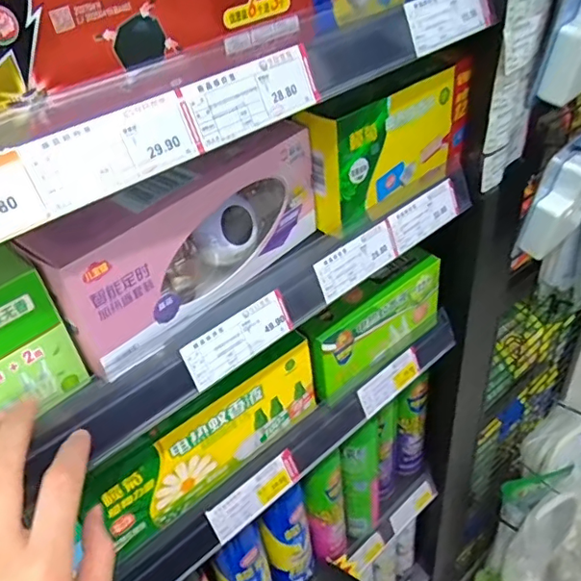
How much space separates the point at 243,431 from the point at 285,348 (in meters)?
0.089

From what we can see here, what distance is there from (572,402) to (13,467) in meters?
2.300

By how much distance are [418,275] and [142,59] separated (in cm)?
40.1

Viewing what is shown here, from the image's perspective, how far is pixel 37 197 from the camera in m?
0.277

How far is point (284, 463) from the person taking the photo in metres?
0.557

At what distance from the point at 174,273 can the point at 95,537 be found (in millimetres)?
183

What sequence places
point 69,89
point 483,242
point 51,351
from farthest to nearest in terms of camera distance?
point 483,242 → point 51,351 → point 69,89

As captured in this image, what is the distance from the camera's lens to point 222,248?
0.432 metres

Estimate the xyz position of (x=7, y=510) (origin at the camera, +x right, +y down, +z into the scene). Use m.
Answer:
(-0.147, 0.114, 0.284)

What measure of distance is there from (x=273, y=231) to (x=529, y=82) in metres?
0.298

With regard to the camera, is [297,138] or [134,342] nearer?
[134,342]

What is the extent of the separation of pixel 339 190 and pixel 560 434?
1.007 m

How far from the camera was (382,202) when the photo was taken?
0.505 m

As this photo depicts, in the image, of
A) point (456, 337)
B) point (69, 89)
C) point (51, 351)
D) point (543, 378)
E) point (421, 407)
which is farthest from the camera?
point (543, 378)

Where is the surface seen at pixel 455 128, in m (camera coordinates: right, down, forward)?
(0.161, -0.158, 0.535)

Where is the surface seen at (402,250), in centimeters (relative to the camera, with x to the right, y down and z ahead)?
(10.8, -3.8, 52.7)

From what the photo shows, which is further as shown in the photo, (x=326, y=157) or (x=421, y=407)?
(x=421, y=407)

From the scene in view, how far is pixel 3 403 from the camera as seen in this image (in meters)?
0.343

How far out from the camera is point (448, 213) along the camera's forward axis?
0.555 meters

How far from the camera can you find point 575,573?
4.560 feet

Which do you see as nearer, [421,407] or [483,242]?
[483,242]

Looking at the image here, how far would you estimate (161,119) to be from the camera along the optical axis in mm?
308

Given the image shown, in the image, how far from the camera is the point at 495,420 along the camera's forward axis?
41.54 inches
